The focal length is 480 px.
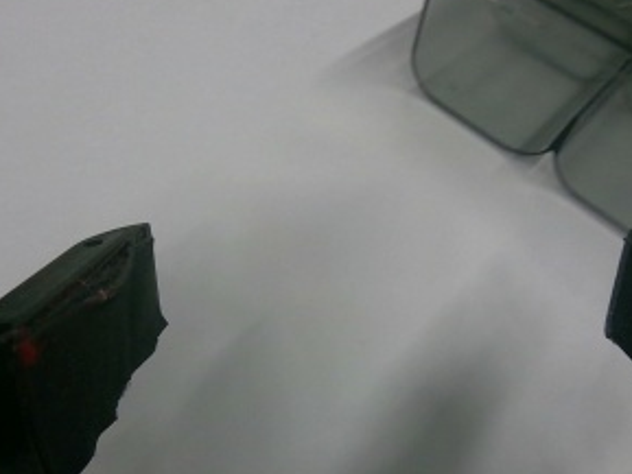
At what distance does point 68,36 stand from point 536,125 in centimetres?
17.5

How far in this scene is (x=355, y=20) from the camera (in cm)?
19.8

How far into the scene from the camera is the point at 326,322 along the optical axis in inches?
4.90

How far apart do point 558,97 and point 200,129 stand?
0.445 ft

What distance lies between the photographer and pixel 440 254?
0.138 metres

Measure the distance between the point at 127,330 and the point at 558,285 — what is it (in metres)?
0.117

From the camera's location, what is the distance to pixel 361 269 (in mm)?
134

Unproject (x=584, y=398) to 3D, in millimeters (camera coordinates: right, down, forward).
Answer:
(69, 42, 118)

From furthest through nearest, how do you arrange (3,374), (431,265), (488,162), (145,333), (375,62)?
(375,62)
(488,162)
(431,265)
(145,333)
(3,374)

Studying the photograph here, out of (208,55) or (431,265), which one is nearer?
(431,265)

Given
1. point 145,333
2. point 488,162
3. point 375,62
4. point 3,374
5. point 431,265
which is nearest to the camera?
point 3,374

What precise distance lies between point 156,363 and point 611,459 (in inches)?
4.40

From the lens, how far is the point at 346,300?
128mm

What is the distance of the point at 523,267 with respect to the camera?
0.138 metres

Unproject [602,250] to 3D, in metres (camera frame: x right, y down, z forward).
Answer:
(0.090, 0.004, 0.144)

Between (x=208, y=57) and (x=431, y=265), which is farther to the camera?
(x=208, y=57)

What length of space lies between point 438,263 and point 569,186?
0.058 m

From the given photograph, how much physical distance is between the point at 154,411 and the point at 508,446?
83 mm

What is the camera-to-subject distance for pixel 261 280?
12.9 cm

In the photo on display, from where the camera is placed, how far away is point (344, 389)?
0.115 m

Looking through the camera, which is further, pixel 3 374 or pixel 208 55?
pixel 208 55

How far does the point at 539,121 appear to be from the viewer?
17.0 centimetres

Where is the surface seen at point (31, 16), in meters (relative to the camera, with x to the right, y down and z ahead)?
(-0.106, -0.083, 0.181)
